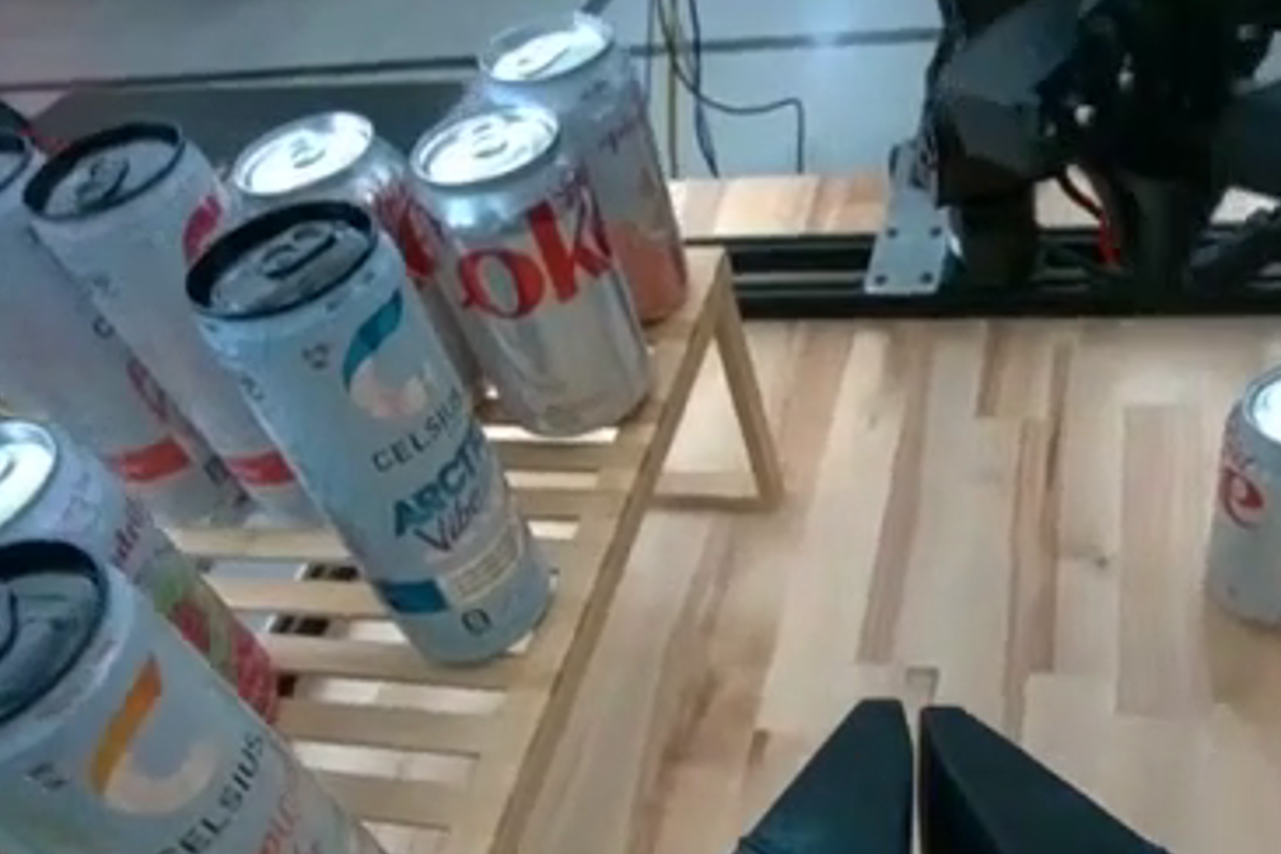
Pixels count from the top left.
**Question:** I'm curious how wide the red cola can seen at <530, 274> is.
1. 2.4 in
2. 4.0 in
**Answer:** 1.

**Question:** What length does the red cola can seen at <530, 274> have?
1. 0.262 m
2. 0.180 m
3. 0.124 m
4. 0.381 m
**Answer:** 3.

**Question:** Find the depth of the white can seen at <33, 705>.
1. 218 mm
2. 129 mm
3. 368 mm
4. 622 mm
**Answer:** 1.

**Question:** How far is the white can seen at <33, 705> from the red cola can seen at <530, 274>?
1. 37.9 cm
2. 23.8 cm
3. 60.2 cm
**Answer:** 2.

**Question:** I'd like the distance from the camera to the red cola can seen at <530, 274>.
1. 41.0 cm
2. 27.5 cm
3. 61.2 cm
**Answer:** 1.

